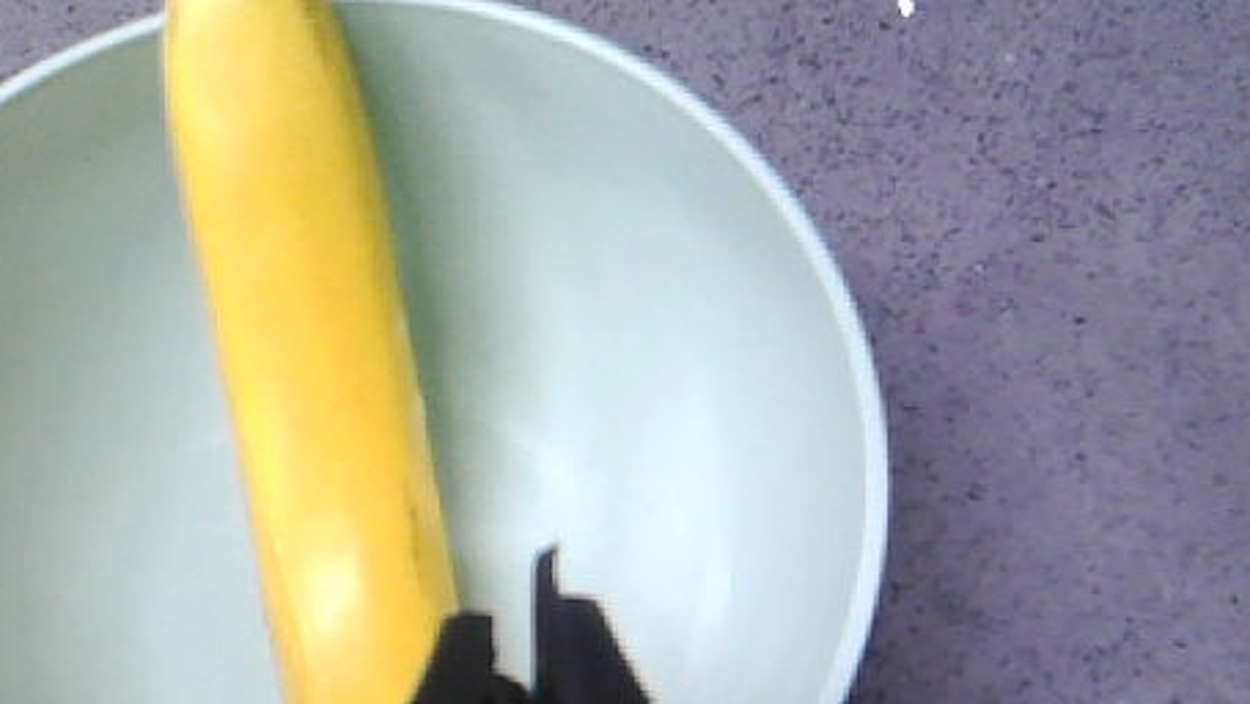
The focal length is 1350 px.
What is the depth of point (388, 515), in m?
0.266
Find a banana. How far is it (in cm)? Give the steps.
Pixel: (267, 119)
Edges: (222, 372), (408, 334)
Apparent span = √((408 − 222)² + (372 − 334)²) = 190 px
Physical span ≈ 3.7 cm
Distance = focal length × physical span / apparent span = 1350 × 3.7 / 190 = 26.3 cm
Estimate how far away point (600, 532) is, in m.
0.306
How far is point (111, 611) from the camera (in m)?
0.300
